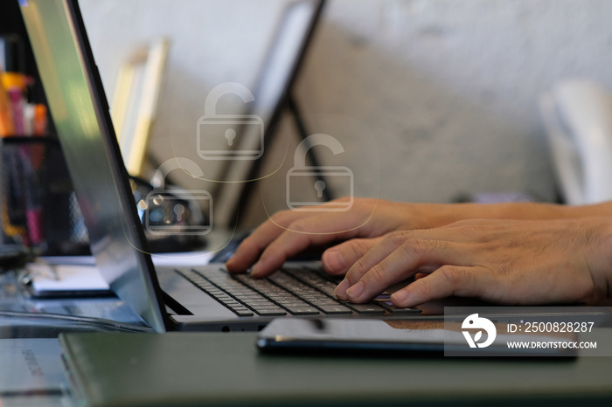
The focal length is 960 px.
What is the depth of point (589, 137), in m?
1.049
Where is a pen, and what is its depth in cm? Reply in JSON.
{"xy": [17, 110], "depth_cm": 87.9}
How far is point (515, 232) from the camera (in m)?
0.571
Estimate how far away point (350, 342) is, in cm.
41.7
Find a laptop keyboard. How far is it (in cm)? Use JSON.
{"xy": [283, 293], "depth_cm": 55.3}
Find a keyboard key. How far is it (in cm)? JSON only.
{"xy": [395, 308], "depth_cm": 50.6}
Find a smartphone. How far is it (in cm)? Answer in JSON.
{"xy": [382, 339], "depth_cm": 41.9}
